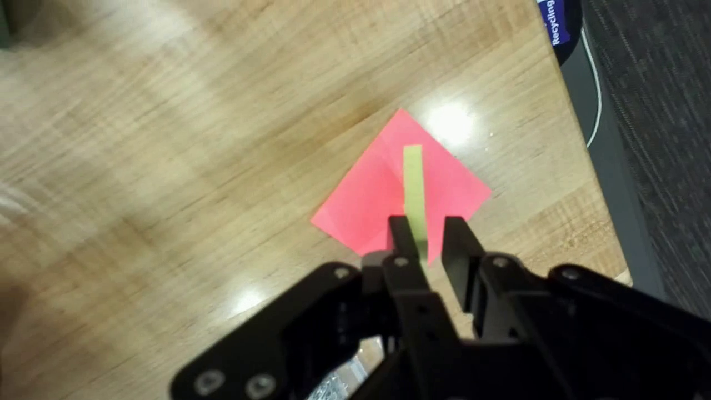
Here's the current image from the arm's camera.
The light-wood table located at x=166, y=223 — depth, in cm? 20.9
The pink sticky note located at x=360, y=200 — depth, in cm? 22.5
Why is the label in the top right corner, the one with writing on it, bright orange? That label isn't orange; it's a bluish-purple with white lettering.
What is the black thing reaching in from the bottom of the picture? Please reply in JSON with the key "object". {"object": "robot gripper"}
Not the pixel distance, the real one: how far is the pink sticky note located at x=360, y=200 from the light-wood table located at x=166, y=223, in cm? 10.2
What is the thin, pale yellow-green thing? It looks like a narrow strip or stick, with its lower end between the gripper's fingers.
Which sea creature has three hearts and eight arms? An octopus
